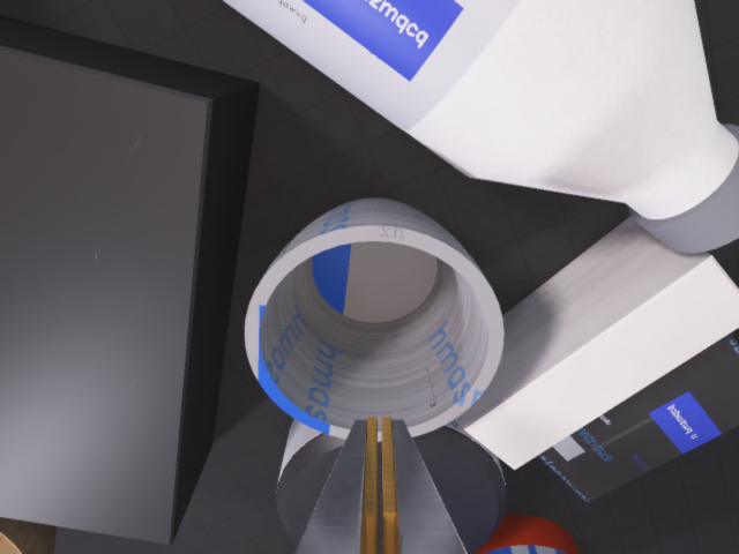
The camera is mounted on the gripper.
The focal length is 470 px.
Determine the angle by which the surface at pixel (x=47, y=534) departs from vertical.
16 deg
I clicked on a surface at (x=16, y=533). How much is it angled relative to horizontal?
89 deg
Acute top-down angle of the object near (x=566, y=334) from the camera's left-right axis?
46 deg
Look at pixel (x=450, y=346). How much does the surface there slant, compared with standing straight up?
9 deg
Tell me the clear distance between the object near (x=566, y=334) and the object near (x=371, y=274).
0.6 inches
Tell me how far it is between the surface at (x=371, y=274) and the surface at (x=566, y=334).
2.5 inches
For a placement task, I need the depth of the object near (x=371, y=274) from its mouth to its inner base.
1.8 inches
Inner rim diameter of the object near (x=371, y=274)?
2.3 inches
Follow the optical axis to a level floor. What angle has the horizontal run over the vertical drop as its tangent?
27 deg
